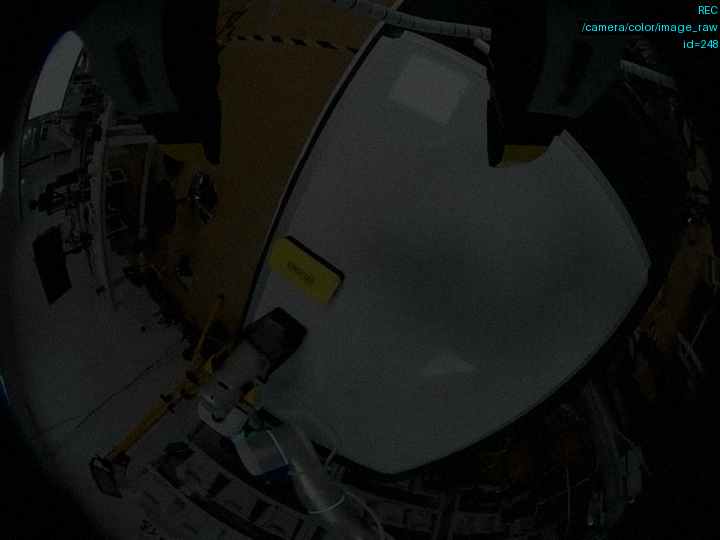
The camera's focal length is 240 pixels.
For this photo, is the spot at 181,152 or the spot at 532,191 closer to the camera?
the spot at 181,152

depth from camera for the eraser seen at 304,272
12.9 inches

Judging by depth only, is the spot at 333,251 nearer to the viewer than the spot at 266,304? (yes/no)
yes

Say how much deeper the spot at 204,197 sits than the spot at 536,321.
43.1 inches

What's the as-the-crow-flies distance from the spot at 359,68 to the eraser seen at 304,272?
11.6 inches

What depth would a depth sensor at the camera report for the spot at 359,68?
9.1 inches

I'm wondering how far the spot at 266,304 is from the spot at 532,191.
17.7 inches

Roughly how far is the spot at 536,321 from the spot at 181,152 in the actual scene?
16.5 inches

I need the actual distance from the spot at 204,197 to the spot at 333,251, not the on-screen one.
59.1 inches

